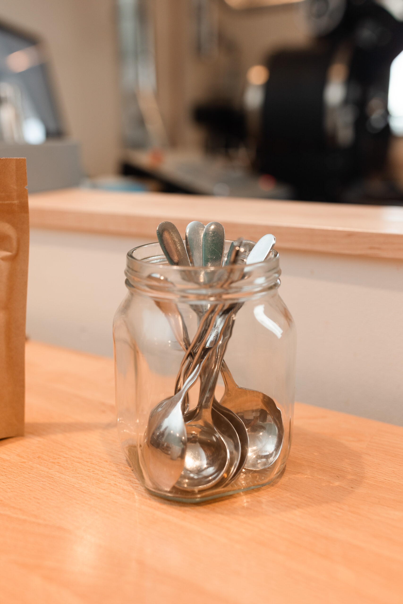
| true distance the glass jar at (215, 385) to the jar rim at (197, 276) | 65 millimeters |
| straight-line distance the spoon bowl at (255, 421) to point (266, 391) | 19 millimeters |
| point (15, 515) / point (145, 374) distance | 104 millimeters |
| lens-to-glass jar at (215, 385) distance | 414 millimeters |
| closest to lens, point (15, 515) or point (307, 232) | Point (15, 515) |
| camera range to point (266, 391) | 440 millimeters |
